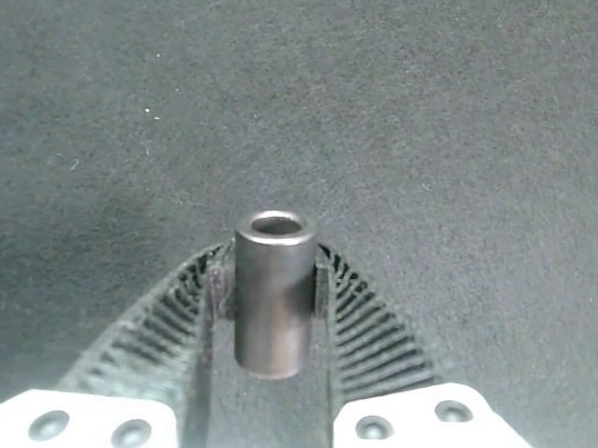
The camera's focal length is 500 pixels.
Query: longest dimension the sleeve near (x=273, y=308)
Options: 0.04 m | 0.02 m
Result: 0.04 m
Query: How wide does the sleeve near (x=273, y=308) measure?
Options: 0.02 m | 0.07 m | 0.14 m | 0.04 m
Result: 0.02 m
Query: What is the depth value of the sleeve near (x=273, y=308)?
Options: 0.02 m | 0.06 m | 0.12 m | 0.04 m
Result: 0.12 m
